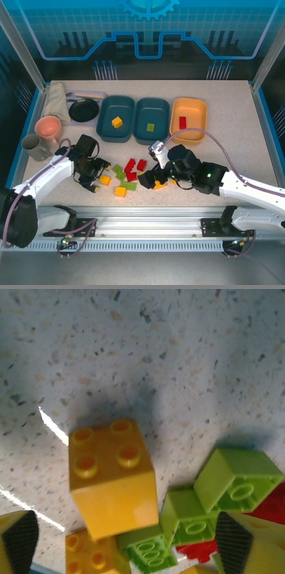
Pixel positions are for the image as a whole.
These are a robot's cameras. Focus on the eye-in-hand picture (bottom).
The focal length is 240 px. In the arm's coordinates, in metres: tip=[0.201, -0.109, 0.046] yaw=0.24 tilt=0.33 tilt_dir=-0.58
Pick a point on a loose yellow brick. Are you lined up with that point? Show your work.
Loose yellow brick: at (111, 479)
Spot straight below the gripper: (123, 510)
Error right in the image ≈ -0.003 m
Error up in the image ≈ 0.019 m
Image right, in the arm's axes = (cos(yaw), sin(yaw)) = (cos(0.24), sin(0.24)) = (0.971, 0.238)
Image up, in the arm's axes = (-sin(yaw), cos(yaw)) = (-0.238, 0.971)
Move = error right × image right + error up × image up = -0.003 × (0.971, 0.238) + 0.019 × (-0.238, 0.971) = (-0.007, 0.018) m
Target = tip + move = (0.201, -0.109) + (-0.007, 0.018) = (0.194, -0.091) m
Length of the move = √((-0.007)² + 0.018²) = 0.019 m
Lined up (within 0.02 m)? 0.019 < 0.02, so yes
